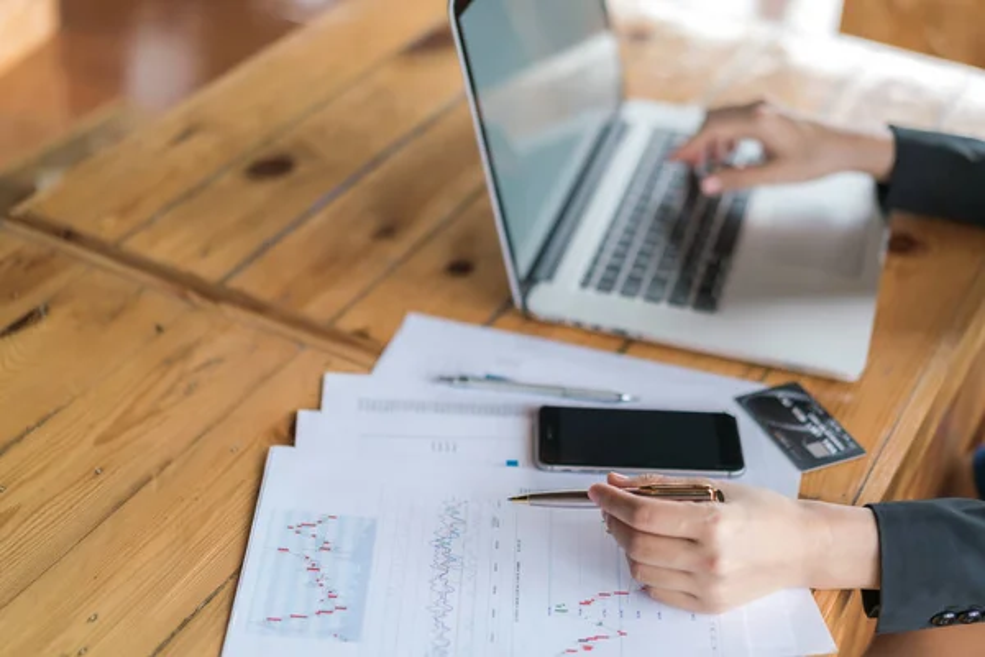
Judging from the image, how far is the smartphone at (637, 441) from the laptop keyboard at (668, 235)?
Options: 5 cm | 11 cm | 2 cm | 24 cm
24 cm
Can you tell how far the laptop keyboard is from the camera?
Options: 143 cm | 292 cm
143 cm
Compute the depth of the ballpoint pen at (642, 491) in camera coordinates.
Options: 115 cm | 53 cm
115 cm
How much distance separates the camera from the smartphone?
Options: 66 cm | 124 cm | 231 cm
124 cm
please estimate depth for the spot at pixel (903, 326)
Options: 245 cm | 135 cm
135 cm
